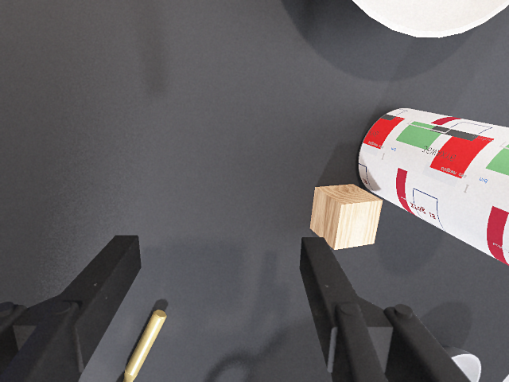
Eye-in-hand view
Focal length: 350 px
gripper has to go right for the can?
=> yep
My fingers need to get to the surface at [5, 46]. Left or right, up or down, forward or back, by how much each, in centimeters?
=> 9.8 cm to the left, 8.3 cm up and 4.2 cm forward in the hand's frame.
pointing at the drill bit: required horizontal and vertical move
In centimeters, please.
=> 5.8 cm to the left and 10.0 cm down.
